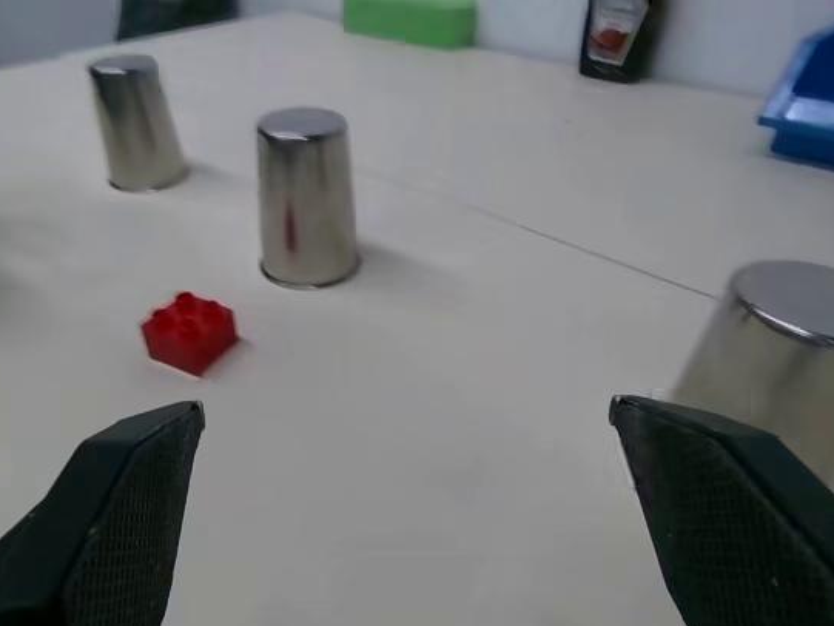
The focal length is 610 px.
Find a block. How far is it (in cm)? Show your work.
Pixel: (187, 333)
Edge pixels: (159, 360), (218, 304)
Apparent size = sqrt((218 - 159)^2 + (360 - 304)^2) = 81 px
Real size: about 3.6 cm
Distance = focal length * real size / apparent size = 610 * 3.6 / 81 = 27.1 cm
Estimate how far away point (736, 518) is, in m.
0.071
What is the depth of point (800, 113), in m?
0.447
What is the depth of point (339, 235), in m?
0.317
